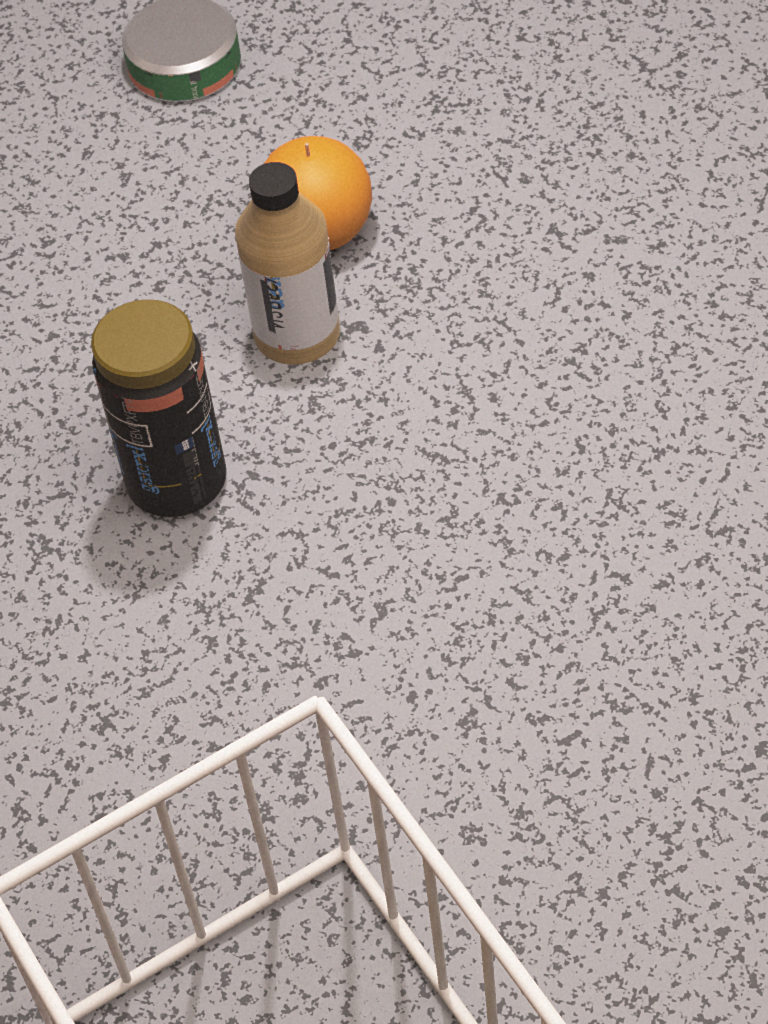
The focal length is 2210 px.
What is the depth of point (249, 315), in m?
1.498
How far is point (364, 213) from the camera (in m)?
1.498
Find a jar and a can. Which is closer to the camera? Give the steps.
Jar: at (158, 407), depth ≈ 130.7 cm
Can: at (181, 49), depth ≈ 161.0 cm
Compare the depths: 130.7 < 161.0
Closer to the camera: jar
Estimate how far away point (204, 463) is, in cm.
136.9
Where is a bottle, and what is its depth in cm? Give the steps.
Location: (287, 269)
Opposite edges: (241, 269), (330, 256)
Size in the image = √((330 - 241)² + (269 - 256)²) = 90 px
Actual size ≈ 5.8 cm
Distance from the camera = focal length × actual size / size in the image = 2210 × 5.8 / 90 = 142.4 cm
